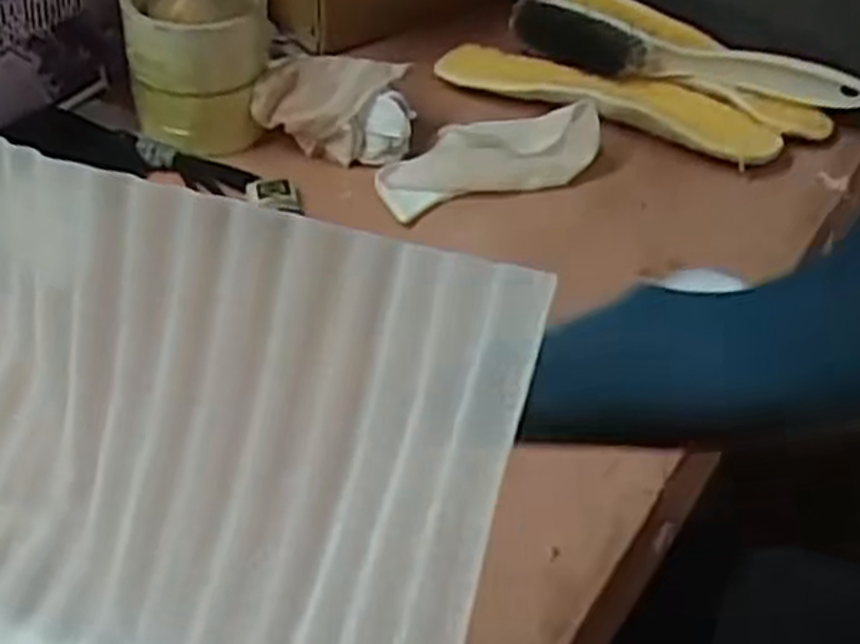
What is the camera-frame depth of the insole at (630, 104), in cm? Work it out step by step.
Opposite edges: (443, 54), (784, 148)
Physical size across the line of sight: about 22.6 cm
Apparent size = sqrt((784 - 443)^2 + (148 - 54)^2) = 354 px
Focal length: about 970 px
Distance from the camera = focal length * physical size / apparent size = 970 * 22.6 / 354 = 61.9 cm
